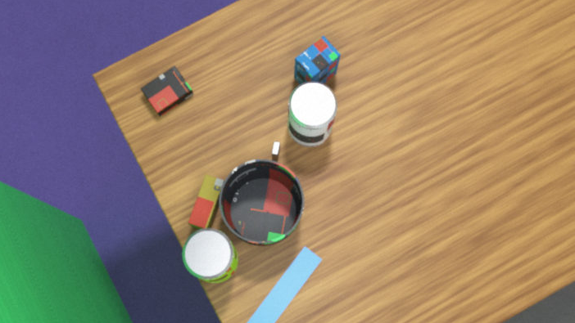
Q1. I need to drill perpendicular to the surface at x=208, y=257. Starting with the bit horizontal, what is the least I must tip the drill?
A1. 90 degrees

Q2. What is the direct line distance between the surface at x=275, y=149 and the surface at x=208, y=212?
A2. 5 in

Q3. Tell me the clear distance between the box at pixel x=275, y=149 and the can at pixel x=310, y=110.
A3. 1 in

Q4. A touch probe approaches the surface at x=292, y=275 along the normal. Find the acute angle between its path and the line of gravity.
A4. 0 degrees

